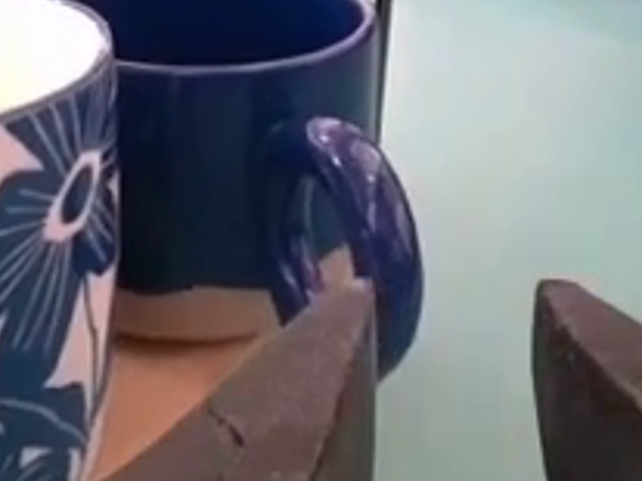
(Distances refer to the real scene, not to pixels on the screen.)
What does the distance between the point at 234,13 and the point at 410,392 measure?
0.464ft

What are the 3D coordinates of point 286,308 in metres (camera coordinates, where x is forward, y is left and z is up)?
(0.275, 0.009, -0.018)

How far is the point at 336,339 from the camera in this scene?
0.293ft

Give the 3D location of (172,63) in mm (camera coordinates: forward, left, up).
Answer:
(337, 50, 60)

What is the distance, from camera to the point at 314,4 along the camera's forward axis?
318mm

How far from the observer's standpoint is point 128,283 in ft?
0.929

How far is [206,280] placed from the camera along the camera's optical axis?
11.07 inches

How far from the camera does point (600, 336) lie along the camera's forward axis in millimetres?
90

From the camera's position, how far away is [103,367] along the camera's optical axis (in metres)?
0.227

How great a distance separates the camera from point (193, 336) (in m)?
0.294

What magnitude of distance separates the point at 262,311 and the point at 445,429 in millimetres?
80

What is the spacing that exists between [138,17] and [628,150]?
0.284 m

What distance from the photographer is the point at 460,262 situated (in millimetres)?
419

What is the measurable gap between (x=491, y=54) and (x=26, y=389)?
475mm

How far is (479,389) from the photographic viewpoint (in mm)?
350

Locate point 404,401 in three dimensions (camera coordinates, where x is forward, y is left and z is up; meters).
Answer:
(0.345, -0.029, -0.054)

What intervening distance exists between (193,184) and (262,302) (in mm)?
45
